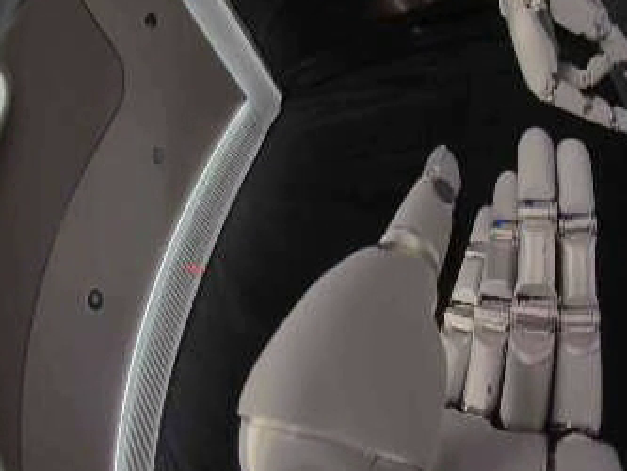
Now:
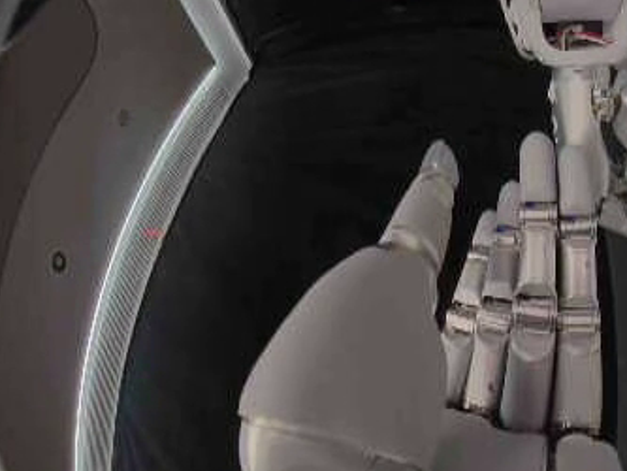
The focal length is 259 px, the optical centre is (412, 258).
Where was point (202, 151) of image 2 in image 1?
[236, 185]
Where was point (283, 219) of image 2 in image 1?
[320, 253]
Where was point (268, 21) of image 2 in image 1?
[294, 54]
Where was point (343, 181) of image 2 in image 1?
[380, 213]
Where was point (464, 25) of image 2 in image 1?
[490, 41]
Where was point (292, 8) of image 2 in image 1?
[317, 39]
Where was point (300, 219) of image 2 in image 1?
[338, 253]
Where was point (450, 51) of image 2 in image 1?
[480, 70]
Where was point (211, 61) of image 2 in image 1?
[242, 96]
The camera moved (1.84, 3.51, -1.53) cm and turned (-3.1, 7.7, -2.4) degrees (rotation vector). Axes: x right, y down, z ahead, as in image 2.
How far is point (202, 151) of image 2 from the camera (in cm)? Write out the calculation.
Match in image 1: (236, 185)
Lens distortion: too large to triangulate
Depth by eye ≈ 111.8 cm
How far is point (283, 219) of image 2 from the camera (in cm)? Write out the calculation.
Match in image 1: (320, 253)
Lens distortion: too large to triangulate
Depth by eye ≈ 87.2 cm
